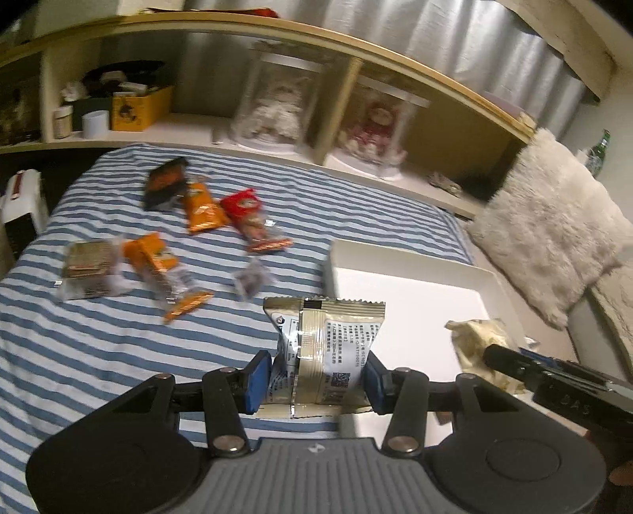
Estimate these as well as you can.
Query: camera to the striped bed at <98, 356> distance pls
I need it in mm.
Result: Approx. 236mm.
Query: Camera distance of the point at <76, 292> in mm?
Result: Approx. 257mm.
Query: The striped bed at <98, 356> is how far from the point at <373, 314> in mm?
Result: Approx. 273mm.
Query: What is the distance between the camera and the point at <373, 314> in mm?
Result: Approx. 139mm.
